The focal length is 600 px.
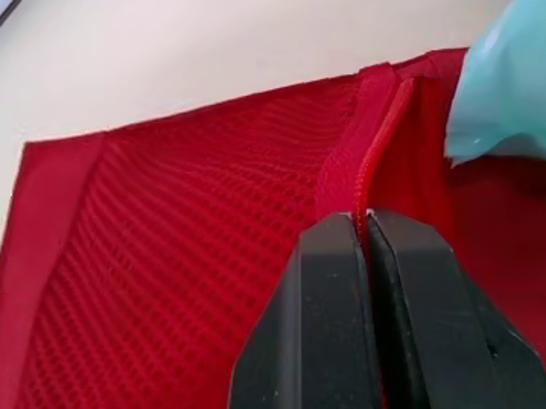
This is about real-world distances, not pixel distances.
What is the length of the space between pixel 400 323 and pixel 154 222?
0.130 metres

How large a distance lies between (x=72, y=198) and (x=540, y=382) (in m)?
0.186

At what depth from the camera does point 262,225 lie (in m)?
0.162

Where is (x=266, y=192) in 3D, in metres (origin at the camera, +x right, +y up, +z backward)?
(-0.001, 0.004, -0.169)

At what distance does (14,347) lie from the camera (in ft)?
0.630

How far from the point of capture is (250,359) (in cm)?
6.5

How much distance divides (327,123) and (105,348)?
0.088 meters

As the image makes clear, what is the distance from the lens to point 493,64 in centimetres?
13.0

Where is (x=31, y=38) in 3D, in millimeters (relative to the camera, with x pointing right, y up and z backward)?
(-156, 108, -389)

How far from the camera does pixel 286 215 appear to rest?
0.524ft

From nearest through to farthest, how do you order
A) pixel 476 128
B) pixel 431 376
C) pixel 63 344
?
pixel 431 376 → pixel 476 128 → pixel 63 344

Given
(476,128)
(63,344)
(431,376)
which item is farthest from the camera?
(63,344)

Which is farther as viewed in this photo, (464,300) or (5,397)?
(5,397)

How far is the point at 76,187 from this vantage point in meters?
0.217

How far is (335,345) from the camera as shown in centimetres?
6.3

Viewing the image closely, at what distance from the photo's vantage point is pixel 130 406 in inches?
5.99

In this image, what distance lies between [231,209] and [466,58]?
76 millimetres

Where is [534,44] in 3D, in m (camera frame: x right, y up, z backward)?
(0.057, 0.035, -0.125)

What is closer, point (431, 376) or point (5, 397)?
point (431, 376)

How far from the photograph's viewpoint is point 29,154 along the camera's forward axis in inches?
9.76

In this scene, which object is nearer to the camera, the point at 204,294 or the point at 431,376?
the point at 431,376

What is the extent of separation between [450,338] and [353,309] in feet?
0.036

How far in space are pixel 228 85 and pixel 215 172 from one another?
6.3 cm
